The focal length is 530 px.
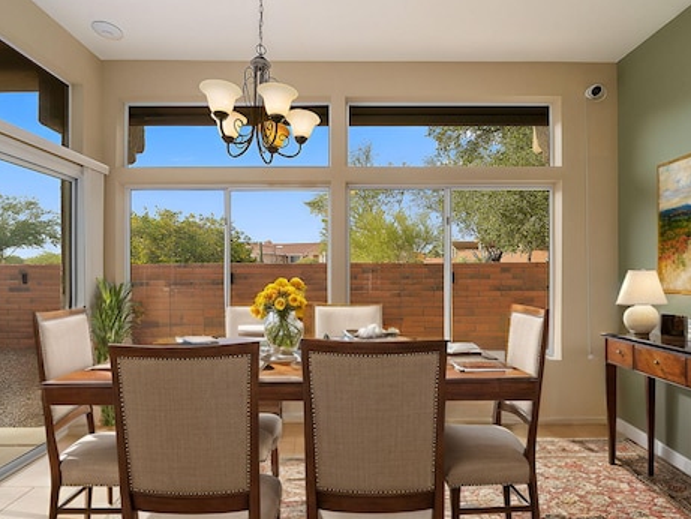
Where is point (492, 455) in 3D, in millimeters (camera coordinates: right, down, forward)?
(581, 776, 2101)

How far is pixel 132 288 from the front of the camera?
4304 mm

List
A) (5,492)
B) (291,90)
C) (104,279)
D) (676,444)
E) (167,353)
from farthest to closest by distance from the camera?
(104,279), (676,444), (5,492), (291,90), (167,353)

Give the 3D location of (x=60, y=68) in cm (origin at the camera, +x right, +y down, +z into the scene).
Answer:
(-197, -132, 363)

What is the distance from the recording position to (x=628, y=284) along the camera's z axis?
333 centimetres

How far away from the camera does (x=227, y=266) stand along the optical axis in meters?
4.33

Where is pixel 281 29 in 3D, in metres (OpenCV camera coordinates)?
(-0.45, -1.60, 3.69)

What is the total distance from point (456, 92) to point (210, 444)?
358 centimetres

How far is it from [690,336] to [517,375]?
141 cm

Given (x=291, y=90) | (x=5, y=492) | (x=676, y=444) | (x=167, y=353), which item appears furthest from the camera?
(x=676, y=444)

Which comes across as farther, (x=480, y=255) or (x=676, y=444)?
(x=480, y=255)

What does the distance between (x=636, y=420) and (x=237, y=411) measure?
350 centimetres

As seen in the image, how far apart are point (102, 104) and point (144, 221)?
0.99 m

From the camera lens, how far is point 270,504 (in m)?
1.72

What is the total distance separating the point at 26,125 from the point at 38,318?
1767mm

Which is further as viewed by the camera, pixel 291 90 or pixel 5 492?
pixel 5 492

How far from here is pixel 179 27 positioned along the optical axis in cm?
366

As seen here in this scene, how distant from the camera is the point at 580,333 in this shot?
14.0ft

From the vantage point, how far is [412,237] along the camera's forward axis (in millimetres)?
4391

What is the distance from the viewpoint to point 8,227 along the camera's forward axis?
319 centimetres

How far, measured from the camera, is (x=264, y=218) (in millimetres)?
4358

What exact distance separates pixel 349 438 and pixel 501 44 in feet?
11.1

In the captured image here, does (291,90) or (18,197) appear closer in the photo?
(291,90)
